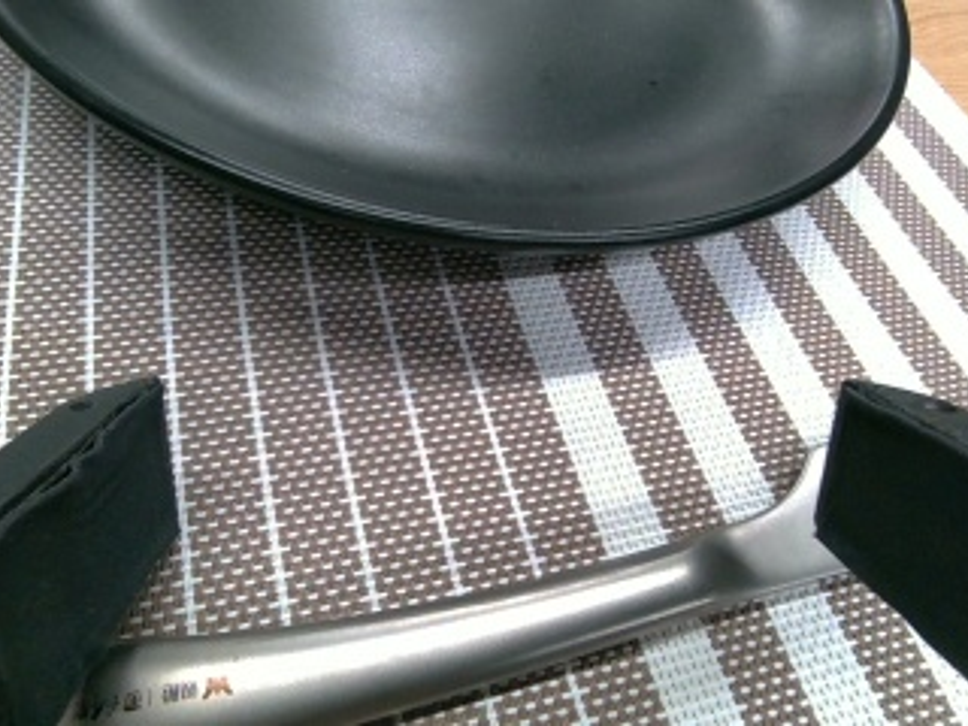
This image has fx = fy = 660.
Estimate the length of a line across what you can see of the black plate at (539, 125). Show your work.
True size ≈ 14.2 cm
Edges: (110, 124), (887, 124)
Size in pixels = 887 - 110 = 777 px
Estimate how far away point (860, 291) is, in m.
0.142
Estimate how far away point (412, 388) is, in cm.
11.5
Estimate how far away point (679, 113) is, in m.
0.149
